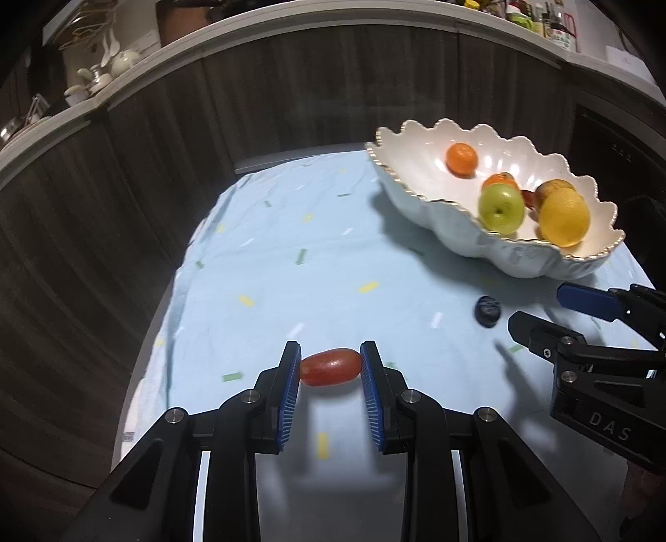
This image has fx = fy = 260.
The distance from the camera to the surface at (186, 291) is 0.20 metres.
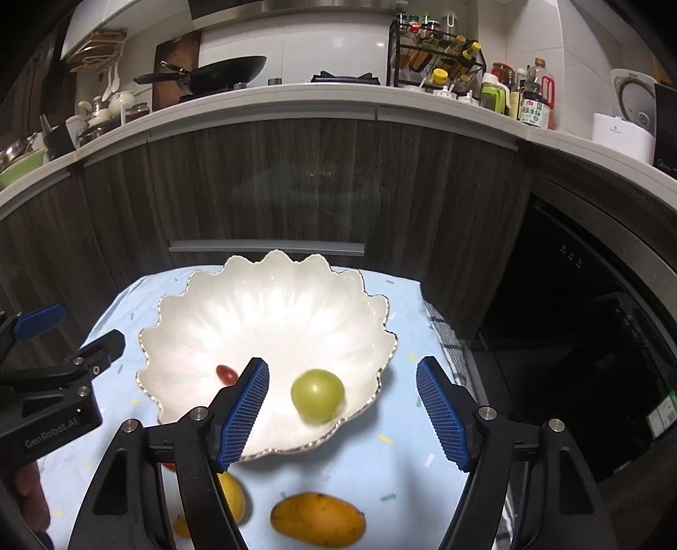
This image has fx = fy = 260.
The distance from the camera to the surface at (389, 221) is 0.61 metres.
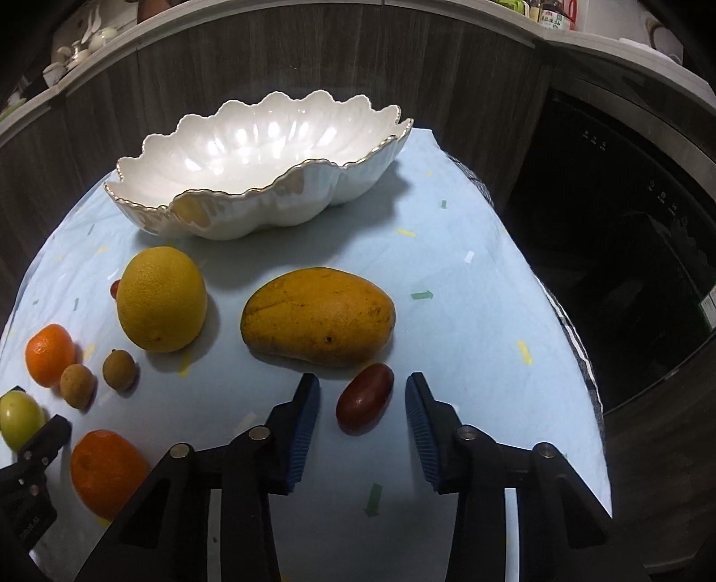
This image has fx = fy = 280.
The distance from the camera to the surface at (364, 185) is 0.18 metres.
